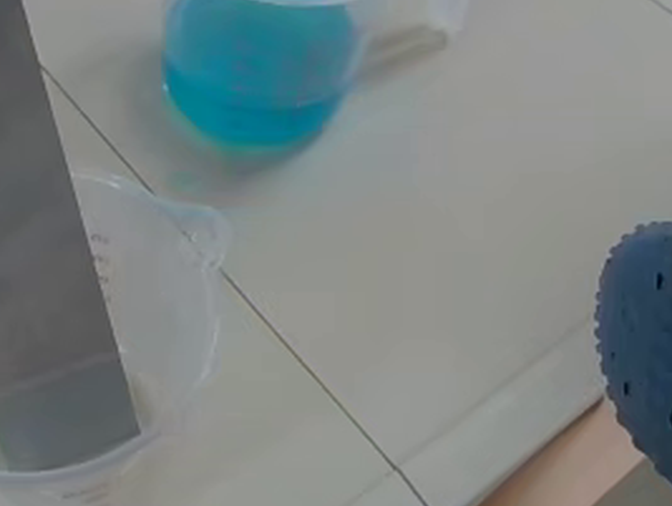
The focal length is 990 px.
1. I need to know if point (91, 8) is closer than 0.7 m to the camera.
Yes
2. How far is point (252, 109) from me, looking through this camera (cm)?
Estimated at 37.2 cm.
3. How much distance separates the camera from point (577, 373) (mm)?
Point (577, 373) sits about 363 mm away.
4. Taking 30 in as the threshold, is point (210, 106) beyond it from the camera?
No
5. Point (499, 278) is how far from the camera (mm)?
The camera is 380 mm from point (499, 278).
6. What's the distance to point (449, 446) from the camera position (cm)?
Its depth is about 33.9 cm.
